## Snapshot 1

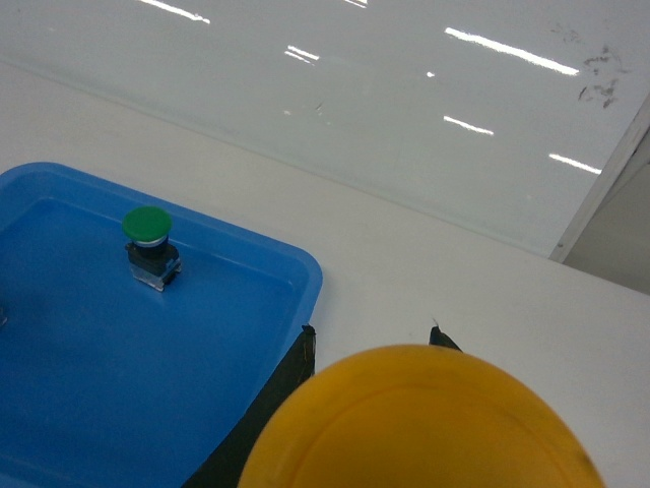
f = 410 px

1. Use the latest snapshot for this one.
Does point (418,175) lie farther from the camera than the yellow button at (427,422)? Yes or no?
Yes
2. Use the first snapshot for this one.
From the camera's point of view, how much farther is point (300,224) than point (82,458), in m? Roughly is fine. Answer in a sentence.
Point (300,224) is more remote from the camera than point (82,458) by 0.19 metres.
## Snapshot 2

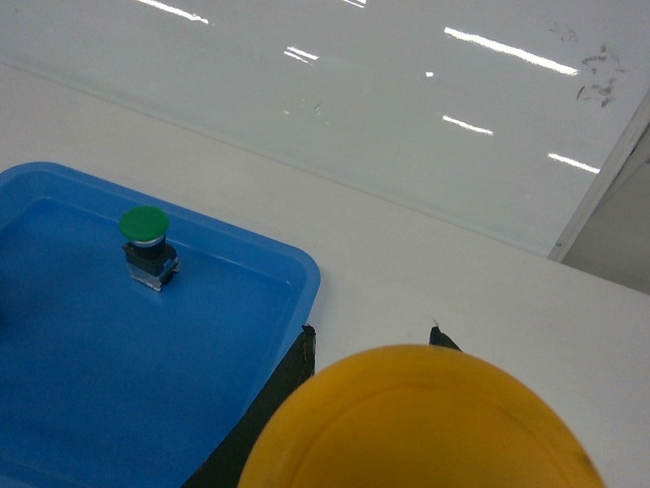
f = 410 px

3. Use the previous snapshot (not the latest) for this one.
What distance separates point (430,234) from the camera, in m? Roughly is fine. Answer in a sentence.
Relative to the camera, point (430,234) sits at a depth of 0.51 metres.
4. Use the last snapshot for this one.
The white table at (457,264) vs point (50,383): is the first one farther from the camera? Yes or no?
Yes
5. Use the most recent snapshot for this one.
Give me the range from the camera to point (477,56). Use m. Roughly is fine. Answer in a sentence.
Along the camera's viewing axis, point (477,56) is 0.46 metres out.
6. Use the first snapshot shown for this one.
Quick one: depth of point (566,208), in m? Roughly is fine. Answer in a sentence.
The camera sees point (566,208) at a depth of 0.52 metres.
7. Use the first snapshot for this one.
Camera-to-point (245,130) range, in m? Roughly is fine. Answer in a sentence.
The camera is separated from point (245,130) by 0.55 metres.
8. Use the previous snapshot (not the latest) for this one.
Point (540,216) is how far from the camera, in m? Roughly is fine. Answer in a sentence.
The estimated depth of point (540,216) from the camera is 0.53 metres.
